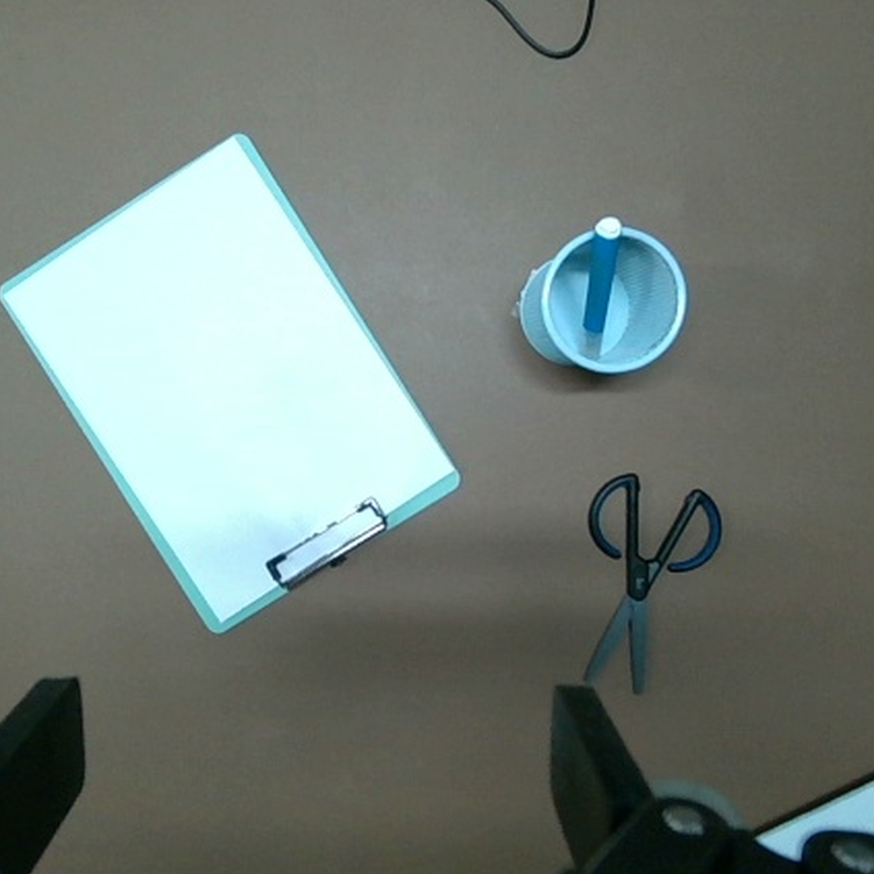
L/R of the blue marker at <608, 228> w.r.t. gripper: right
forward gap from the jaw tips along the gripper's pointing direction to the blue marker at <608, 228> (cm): 32
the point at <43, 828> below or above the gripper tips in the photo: below
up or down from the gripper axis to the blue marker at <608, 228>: up
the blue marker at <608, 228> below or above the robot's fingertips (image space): above
